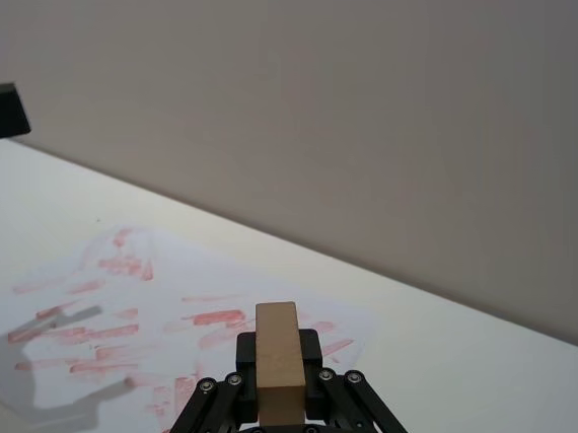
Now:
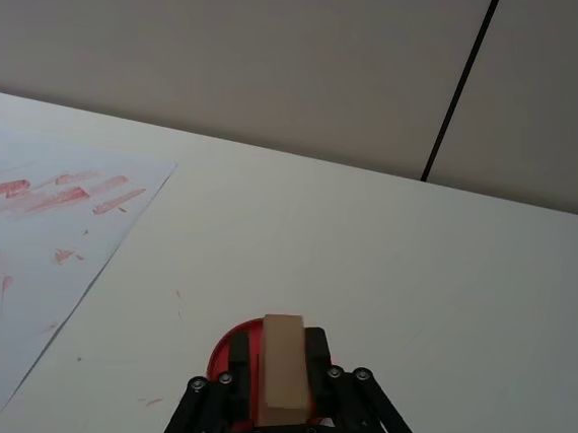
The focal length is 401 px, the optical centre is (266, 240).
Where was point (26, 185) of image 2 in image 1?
[242, 316]
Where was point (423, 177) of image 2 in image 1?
out of view
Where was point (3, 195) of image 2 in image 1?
[223, 323]
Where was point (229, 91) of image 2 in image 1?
[434, 255]
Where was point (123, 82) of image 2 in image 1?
[327, 231]
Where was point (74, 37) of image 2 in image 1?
[295, 191]
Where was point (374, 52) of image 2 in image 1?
out of view
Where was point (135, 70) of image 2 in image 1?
[343, 224]
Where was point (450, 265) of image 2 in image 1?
out of view
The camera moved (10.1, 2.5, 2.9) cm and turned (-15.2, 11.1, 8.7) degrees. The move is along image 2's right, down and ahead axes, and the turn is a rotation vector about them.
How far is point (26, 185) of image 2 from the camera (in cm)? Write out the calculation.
In image 1: (242, 316)
Lens distortion: small
With the camera's turn undone = (242, 316) rotated by (15.2, -11.1, -8.7) degrees = (167, 218)
Shift in x = 167 − 26 = 141 px
Pixels from centre = 167 − 266 = -99 px
Depth = (focal length × move right − pixels from centre × move ahead) ÷ shift = (401 × 10.1 − (-99) × 2.9) ÷ 141 = (4050.1 − (-287.1)) ÷ 141 = 4337.2 ÷ 141 = 30.8 cm
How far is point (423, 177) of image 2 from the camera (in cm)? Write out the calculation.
In image 1: out of view, so can't triangulate
Depth by eye ≈ 33.5 cm
